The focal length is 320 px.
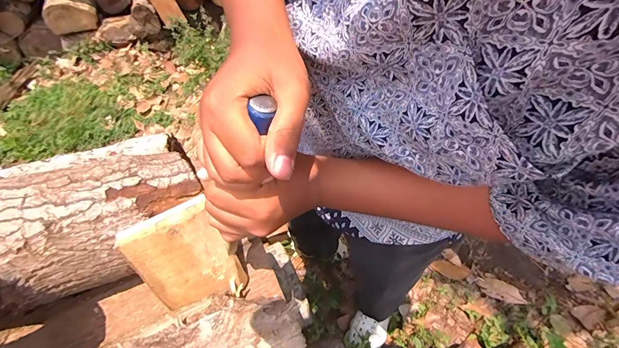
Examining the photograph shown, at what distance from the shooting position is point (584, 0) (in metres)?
0.13

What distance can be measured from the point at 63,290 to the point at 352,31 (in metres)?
0.40

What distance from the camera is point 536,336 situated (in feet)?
3.31

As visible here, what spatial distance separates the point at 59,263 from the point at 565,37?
439 millimetres

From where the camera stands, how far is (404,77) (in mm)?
215

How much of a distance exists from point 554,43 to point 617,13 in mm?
22

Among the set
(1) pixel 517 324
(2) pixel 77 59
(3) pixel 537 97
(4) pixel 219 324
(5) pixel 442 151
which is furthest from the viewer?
(2) pixel 77 59

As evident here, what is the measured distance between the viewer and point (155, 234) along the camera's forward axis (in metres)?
0.33

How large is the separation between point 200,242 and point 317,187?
0.504 ft

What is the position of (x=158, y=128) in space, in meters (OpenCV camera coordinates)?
(-0.806, -0.243, 1.716)

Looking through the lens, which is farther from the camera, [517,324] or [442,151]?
[517,324]

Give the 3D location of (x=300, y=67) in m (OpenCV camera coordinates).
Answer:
(-0.007, -0.077, 0.232)

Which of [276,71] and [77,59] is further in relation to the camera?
[77,59]

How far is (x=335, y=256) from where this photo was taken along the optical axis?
112.9 centimetres

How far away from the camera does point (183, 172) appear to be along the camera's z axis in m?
0.38

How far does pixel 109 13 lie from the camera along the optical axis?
2276 millimetres

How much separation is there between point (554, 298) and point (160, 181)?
1.29 meters

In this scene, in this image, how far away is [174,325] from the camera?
32.0cm

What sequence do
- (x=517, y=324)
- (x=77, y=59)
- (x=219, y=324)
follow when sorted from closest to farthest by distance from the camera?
(x=219, y=324) → (x=517, y=324) → (x=77, y=59)

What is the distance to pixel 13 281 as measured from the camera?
31.6 centimetres

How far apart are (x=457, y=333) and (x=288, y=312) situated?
93.8cm

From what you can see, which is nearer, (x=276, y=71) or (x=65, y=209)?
(x=276, y=71)

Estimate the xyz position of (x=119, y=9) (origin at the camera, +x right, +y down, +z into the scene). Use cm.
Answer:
(-136.5, -117.8, 231.2)
